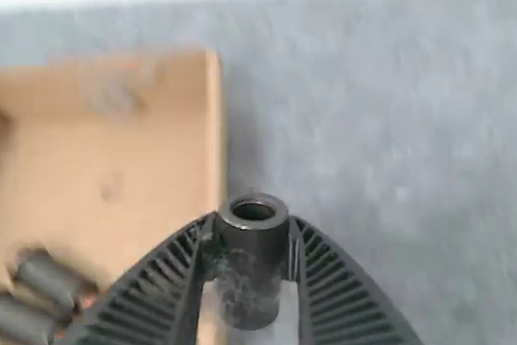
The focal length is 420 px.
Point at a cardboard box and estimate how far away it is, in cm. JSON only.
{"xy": [88, 157], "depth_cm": 29.4}
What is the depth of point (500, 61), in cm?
33.4
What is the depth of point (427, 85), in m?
0.31
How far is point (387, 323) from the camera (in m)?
0.09
